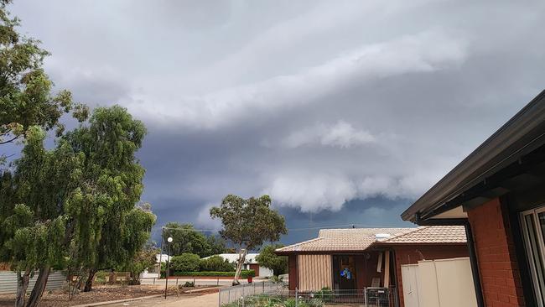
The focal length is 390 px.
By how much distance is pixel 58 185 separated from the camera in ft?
57.7

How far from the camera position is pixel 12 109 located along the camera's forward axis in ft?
48.9

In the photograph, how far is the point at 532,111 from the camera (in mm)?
2041

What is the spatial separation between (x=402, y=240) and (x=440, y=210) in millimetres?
9523

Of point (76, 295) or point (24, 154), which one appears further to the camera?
point (76, 295)

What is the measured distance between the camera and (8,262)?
17297 millimetres

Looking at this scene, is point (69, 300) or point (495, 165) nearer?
point (495, 165)

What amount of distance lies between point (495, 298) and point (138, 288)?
36.5 meters

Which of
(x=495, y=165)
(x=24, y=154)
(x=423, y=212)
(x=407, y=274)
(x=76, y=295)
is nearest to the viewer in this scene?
(x=495, y=165)

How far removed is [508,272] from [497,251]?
311 millimetres

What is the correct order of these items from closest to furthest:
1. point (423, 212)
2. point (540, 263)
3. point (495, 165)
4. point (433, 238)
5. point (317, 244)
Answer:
point (495, 165), point (540, 263), point (423, 212), point (433, 238), point (317, 244)

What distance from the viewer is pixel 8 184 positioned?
1664 cm

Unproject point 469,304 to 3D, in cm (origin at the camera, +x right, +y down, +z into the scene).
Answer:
(299, 228, 591)

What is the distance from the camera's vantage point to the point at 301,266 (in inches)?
824

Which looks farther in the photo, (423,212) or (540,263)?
(423,212)

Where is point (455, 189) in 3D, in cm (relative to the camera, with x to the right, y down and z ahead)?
(173, 34, 367)

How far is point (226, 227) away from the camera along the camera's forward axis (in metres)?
47.3

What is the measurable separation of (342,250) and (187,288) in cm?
2030

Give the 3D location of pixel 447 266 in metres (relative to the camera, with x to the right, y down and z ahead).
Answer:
(2.84, 1.83, 6.34)

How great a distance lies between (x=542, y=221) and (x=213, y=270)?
52227mm

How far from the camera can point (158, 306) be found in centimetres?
1988

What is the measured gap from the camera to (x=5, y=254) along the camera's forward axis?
54.4ft

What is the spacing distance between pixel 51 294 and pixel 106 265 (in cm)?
1122
